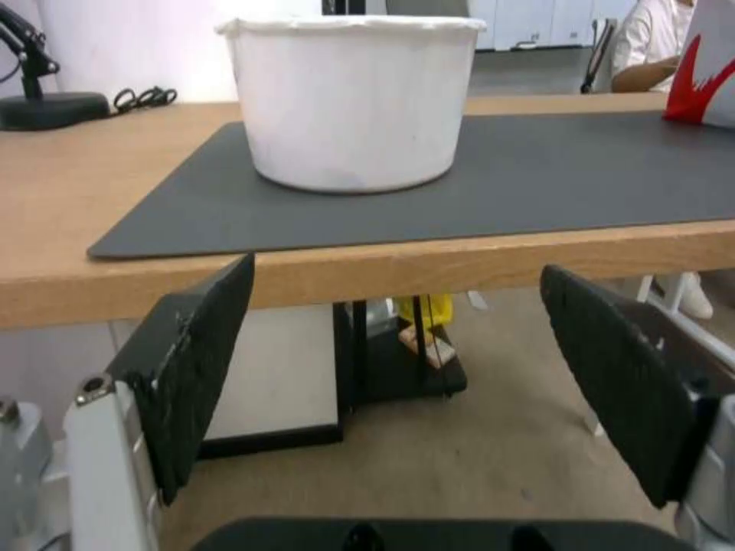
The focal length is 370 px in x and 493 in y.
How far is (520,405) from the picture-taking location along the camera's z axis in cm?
124.6

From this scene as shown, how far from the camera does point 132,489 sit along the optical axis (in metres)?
0.06

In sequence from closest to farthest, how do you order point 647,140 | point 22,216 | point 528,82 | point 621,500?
point 22,216, point 647,140, point 621,500, point 528,82

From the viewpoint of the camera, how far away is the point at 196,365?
0.299ft

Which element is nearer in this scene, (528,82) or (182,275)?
(182,275)

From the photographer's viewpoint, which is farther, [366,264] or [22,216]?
[22,216]

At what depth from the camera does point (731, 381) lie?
73 millimetres

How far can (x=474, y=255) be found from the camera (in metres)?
0.24

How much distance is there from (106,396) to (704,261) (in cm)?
34.9

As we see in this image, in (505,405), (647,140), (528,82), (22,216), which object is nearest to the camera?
(22,216)

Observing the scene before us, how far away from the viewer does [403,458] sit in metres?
1.10

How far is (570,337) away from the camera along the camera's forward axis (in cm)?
11.1

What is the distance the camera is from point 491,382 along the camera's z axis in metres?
1.33

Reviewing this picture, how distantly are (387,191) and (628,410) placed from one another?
0.780ft

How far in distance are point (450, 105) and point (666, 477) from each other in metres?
0.26

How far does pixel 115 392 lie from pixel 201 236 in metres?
0.18

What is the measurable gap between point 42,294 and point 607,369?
286 mm

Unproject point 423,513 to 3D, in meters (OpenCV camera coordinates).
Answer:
(0.146, 0.470, 0.973)

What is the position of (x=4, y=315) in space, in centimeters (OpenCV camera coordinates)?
(-22.0, 1.8, 22.1)

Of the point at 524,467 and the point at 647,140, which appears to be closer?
the point at 647,140

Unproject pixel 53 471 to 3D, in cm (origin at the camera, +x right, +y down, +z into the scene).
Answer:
(-6.2, 2.9, 7.2)

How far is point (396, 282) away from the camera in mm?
243

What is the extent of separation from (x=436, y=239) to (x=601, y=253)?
4.48 inches
